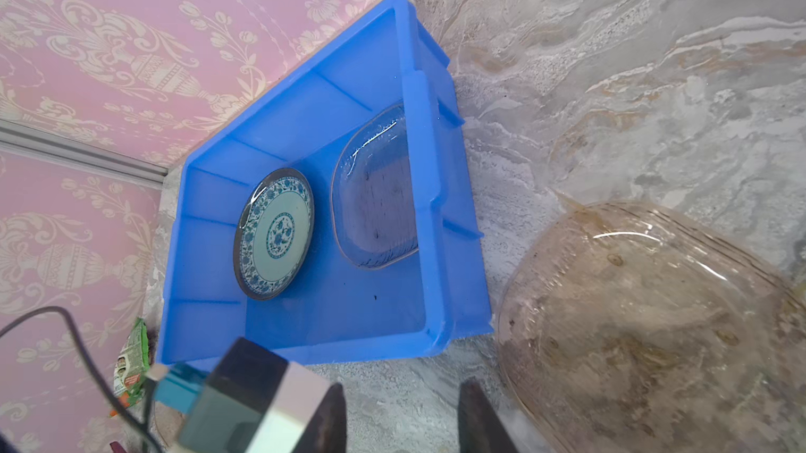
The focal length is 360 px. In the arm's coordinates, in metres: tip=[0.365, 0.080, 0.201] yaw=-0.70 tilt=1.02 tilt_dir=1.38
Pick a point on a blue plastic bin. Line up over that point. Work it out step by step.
Blue plastic bin: at (350, 314)
Spot straight below the gripper: (573, 369)
Offset right in the picture ≈ -0.196 m
Offset up in the picture ≈ 0.043 m
Picture right, in the arm's axes = (cos(yaw), sin(yaw)) = (cos(-0.70), sin(-0.70)) = (0.765, -0.644)
Picture up, in the arm's axes = (-sin(yaw), cos(yaw)) = (0.644, 0.765)
Move = offset right × picture right + offset up × picture up = -0.196 × (0.765, -0.644) + 0.043 × (0.644, 0.765) = (-0.122, 0.159) m
Goal = tip + move = (0.365, 0.080) + (-0.122, 0.159) = (0.243, 0.239) m
Distance to move = √((-0.122)² + 0.159²) = 0.200 m
Lined up to begin with (within 0.02 m)? 0.200 ≥ 0.02, so no
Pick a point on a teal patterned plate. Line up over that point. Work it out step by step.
Teal patterned plate: at (275, 223)
Spot straight below the gripper: (573, 369)
Offset right in the picture ≈ -0.321 m
Offset up in the picture ≈ 0.152 m
Picture right, in the arm's axes = (cos(yaw), sin(yaw)) = (cos(-0.70), sin(-0.70)) = (0.765, -0.644)
Picture up, in the arm's axes = (-sin(yaw), cos(yaw)) = (0.644, 0.765)
Move = offset right × picture right + offset up × picture up = -0.321 × (0.765, -0.644) + 0.152 × (0.644, 0.765) = (-0.148, 0.323) m
Goal = tip + move = (0.365, 0.080) + (-0.148, 0.323) = (0.217, 0.403) m
Distance to move = √((-0.148)² + 0.323²) = 0.355 m
Lined up to begin with (within 0.02 m)? 0.355 ≥ 0.02, so no
